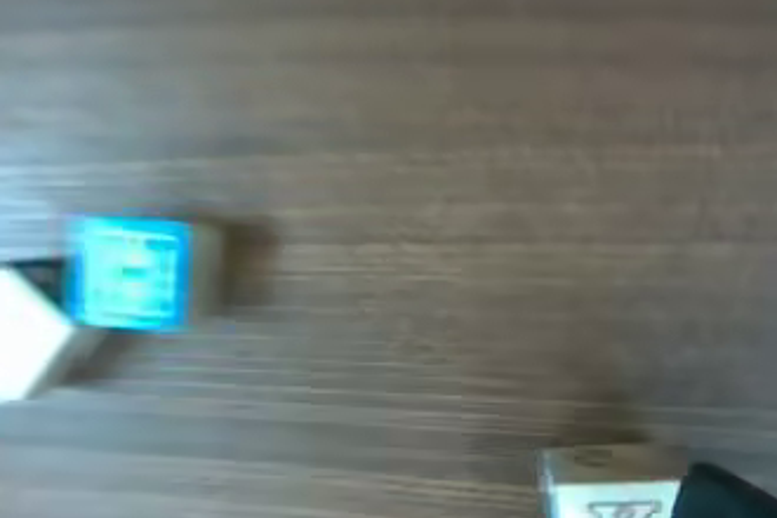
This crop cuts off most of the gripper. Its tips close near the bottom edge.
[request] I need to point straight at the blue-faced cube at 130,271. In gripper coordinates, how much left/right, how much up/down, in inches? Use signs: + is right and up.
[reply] -1.9, -1.1
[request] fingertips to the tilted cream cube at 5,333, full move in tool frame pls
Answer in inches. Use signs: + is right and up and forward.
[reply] -3.4, -1.9, 4.4
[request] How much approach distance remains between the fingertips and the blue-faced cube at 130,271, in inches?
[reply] 4.4
